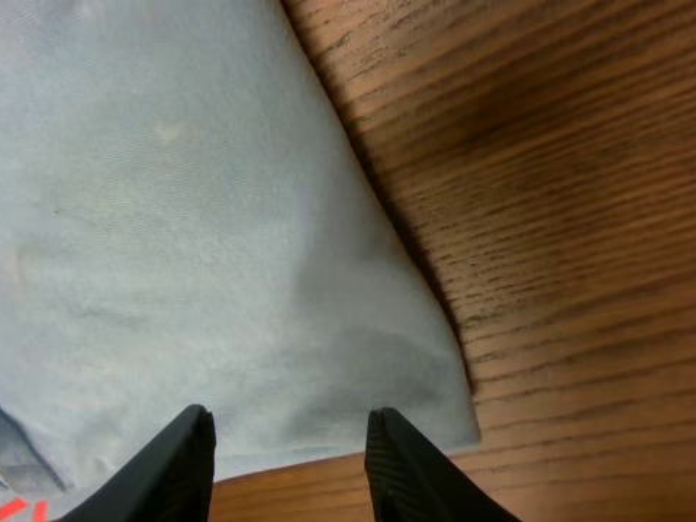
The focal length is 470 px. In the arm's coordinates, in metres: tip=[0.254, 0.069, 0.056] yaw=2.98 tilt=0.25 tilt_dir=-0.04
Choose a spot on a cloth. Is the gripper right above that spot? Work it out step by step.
Cloth: pixel (116, 255)
Where the gripper would land: (340, 279)
Error right in the picture ≈ -0.083 m
Error up in the picture ≈ -0.002 m
Picture right, in the arm's axes = (cos(yaw), sin(yaw)) = (cos(2.98), sin(2.98)) = (-0.987, 0.161)
Picture up, in the arm's axes = (-sin(yaw), cos(yaw)) = (-0.161, -0.987)
Move = error right × picture right + error up × picture up = -0.083 × (-0.987, 0.161) + (-0.002) × (-0.161, -0.987) = (0.082, -0.011) m
Target = tip + move = (0.254, 0.069) + (0.082, -0.011) = (0.336, 0.058) m
Distance to move = √(0.082² + (-0.011)²) = 0.083 m
Lined up (within 0.02 m)? 0.083 ≥ 0.02, so no
